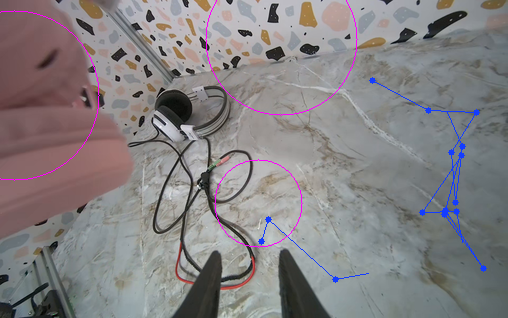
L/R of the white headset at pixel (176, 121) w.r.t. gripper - left
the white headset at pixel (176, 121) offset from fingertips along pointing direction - 15.2 inches
